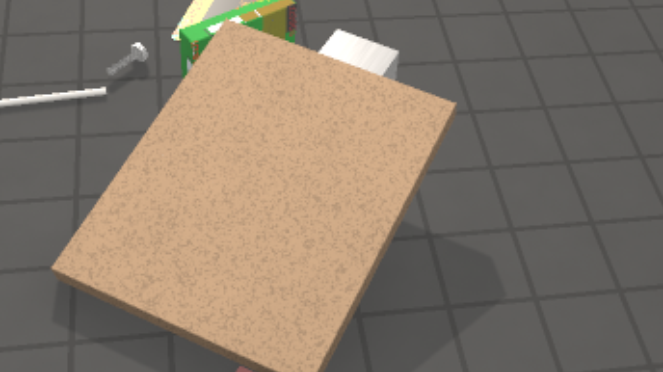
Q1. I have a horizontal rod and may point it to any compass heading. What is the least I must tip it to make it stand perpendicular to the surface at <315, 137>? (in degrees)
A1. 77°

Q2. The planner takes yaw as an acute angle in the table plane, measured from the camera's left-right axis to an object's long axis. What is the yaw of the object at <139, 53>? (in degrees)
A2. 52°

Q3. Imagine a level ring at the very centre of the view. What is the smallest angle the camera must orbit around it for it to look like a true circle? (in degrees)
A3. 42°

